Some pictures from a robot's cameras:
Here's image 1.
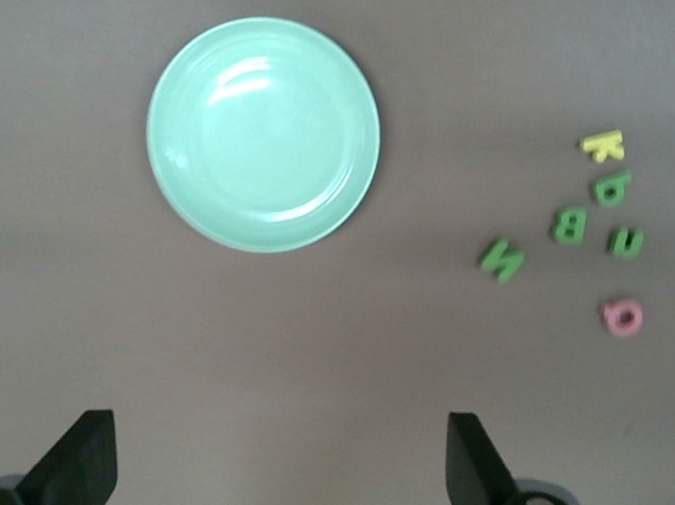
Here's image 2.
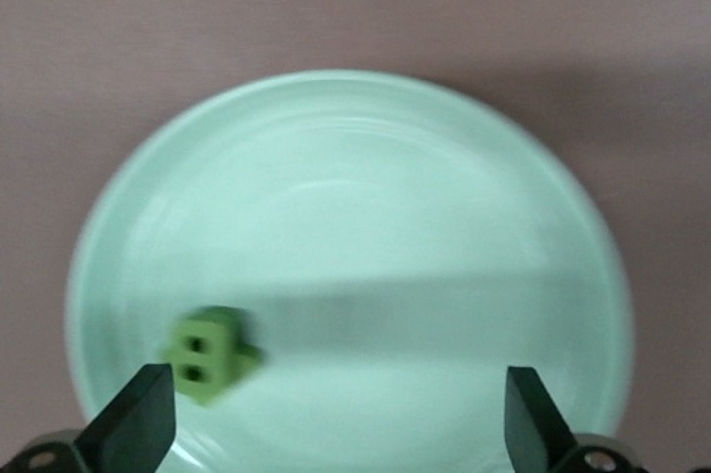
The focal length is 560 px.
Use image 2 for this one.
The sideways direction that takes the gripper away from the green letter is right.
